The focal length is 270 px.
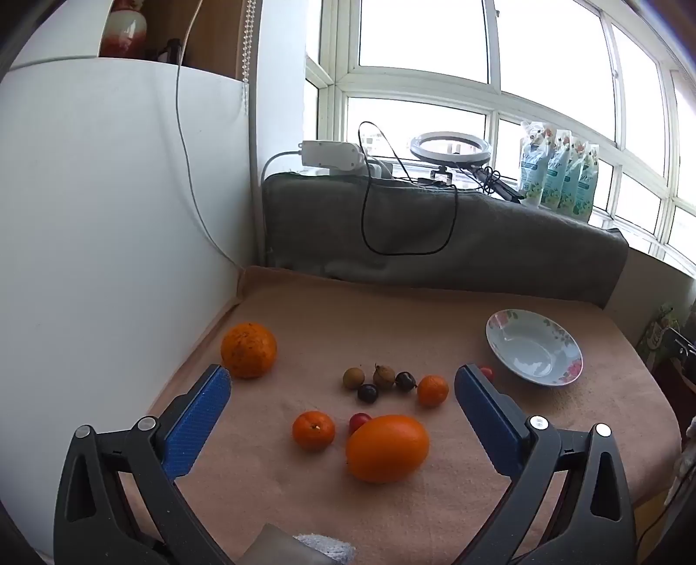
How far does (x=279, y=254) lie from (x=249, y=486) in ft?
1.295

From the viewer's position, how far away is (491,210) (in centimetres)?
39.2

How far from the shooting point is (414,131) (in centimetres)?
101.8

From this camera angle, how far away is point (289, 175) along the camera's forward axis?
0.443m

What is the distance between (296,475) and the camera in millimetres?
202

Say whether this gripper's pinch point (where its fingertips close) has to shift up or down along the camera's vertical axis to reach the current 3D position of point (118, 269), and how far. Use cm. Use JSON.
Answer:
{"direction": "up", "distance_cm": 5.4}

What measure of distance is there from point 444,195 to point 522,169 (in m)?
0.357

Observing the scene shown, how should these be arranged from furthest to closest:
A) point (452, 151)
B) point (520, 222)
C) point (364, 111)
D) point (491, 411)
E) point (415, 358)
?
point (364, 111)
point (452, 151)
point (520, 222)
point (415, 358)
point (491, 411)

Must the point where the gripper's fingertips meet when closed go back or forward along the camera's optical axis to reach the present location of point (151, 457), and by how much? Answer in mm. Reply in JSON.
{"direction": "back", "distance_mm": 83}

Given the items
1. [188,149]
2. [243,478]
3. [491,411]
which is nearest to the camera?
[491,411]

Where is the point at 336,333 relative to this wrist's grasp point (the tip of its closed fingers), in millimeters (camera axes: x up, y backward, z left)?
(-31, -258, 10)

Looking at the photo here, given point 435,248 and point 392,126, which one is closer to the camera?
point 435,248

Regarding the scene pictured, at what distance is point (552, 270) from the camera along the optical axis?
0.419 meters

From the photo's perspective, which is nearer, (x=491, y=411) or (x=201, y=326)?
(x=491, y=411)

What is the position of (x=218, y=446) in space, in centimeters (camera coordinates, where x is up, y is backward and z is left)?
(-16.1, -21.7, 12.8)

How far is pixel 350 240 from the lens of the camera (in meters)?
0.462

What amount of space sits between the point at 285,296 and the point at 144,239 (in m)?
0.272

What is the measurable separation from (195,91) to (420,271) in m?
0.447

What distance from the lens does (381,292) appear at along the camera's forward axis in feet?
1.570

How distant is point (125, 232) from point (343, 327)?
1.046 ft

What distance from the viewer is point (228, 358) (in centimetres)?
29.2

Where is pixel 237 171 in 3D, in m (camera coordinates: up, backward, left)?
(0.195, -0.391, 0.175)

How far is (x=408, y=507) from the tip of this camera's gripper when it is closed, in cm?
17.3

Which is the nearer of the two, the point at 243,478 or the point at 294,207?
the point at 243,478

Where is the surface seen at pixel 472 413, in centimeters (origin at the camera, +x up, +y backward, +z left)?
(-4.7, -8.5, -4.9)

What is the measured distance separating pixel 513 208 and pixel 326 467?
1.572 feet

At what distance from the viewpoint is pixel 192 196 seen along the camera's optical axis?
0.291 m
